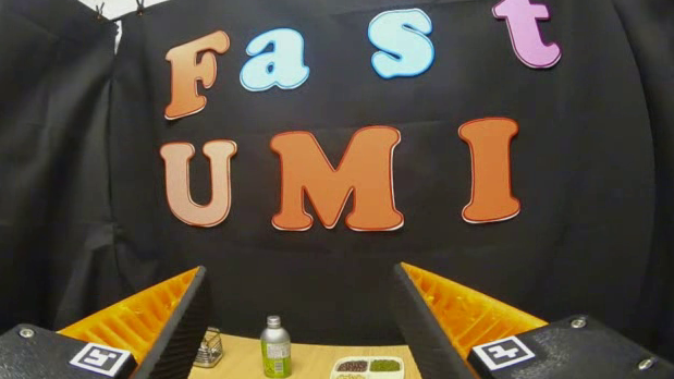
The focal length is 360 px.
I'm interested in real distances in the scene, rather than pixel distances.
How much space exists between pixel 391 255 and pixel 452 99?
0.530m

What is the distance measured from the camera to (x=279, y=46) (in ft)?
3.645

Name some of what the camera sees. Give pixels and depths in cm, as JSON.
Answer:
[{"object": "white divided dish", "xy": [367, 373], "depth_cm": 71.6}, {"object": "green label", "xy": [279, 353], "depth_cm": 70.0}]

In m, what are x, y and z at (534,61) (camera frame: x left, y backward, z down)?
(-0.634, -0.932, -0.420)

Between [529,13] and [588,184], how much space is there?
67.2 cm

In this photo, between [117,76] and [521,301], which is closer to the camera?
[521,301]

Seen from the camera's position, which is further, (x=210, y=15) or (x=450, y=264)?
(x=210, y=15)

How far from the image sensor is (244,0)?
1.198 metres

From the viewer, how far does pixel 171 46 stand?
124.4 cm

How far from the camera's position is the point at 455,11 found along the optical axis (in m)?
1.002

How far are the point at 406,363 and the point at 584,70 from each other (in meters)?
1.087

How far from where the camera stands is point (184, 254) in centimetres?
115.1

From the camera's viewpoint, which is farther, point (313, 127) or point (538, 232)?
point (313, 127)

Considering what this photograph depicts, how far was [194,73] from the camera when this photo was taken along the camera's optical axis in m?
1.186

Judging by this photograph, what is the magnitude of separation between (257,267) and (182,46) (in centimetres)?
101.1

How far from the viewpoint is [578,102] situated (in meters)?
0.886

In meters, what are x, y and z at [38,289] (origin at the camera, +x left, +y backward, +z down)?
(1.013, -0.889, 0.484)

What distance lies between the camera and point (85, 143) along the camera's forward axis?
115.9cm
